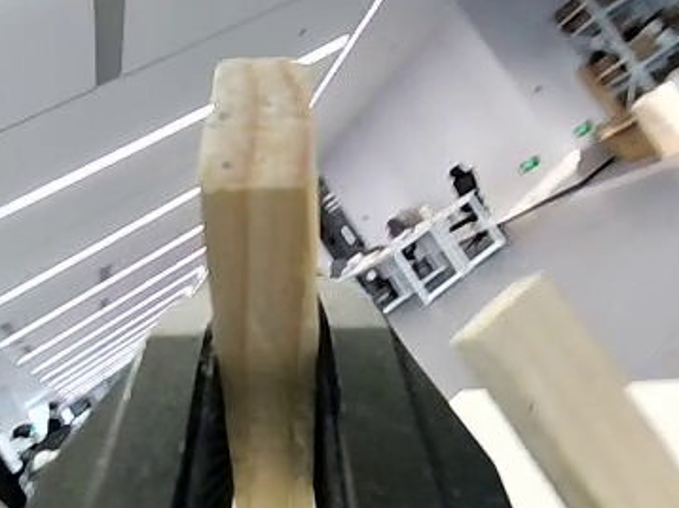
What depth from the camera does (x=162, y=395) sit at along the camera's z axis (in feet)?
0.220

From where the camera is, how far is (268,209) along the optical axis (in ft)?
0.224

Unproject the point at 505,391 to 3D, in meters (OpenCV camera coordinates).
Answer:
(0.053, 0.045, 0.196)

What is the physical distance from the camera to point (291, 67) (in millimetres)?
86

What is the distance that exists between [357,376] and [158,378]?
25 mm

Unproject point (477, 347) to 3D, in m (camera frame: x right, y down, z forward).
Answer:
(0.045, 0.031, 0.198)

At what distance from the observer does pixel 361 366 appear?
0.074 metres

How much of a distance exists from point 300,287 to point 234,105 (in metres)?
0.027

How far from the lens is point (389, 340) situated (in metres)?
0.079

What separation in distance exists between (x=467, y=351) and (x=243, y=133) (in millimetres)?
148

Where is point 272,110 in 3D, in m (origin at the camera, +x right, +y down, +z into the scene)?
(-0.009, -0.019, 0.077)

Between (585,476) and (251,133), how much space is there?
0.537 feet

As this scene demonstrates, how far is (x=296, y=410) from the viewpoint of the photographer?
0.261ft

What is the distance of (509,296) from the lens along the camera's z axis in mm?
206

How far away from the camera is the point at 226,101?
78 millimetres

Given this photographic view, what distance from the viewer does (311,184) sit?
0.232 feet
